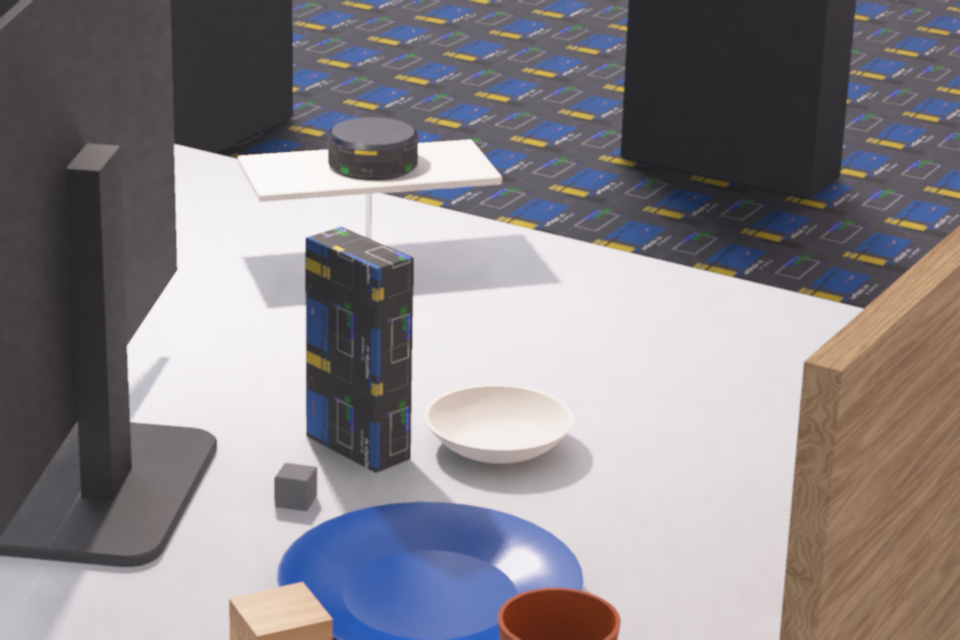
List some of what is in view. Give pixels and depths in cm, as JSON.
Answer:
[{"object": "cube", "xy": [295, 486], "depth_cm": 185.7}, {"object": "box", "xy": [359, 347], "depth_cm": 189.6}]

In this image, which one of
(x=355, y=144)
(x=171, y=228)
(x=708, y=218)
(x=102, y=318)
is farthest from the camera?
(x=708, y=218)

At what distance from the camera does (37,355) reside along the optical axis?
5.633 ft

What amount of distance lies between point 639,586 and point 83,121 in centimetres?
53.6

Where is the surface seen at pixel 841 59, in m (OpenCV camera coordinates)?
(0.633, -0.456, 4.213)

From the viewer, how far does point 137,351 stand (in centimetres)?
212.6

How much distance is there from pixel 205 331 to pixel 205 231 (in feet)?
0.798

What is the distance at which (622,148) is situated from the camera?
14.436 feet

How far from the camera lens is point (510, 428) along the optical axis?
1.996 metres

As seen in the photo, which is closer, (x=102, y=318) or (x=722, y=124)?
(x=102, y=318)

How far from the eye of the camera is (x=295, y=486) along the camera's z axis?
73.10 inches

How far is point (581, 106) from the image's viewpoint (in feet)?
15.347

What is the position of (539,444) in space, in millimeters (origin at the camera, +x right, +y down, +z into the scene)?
(47, 99, 1917)

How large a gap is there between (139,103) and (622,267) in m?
0.584

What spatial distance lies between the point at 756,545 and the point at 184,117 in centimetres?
259.5

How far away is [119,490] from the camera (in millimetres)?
1867

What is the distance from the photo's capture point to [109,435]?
1828 mm

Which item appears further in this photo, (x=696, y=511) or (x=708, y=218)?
(x=708, y=218)
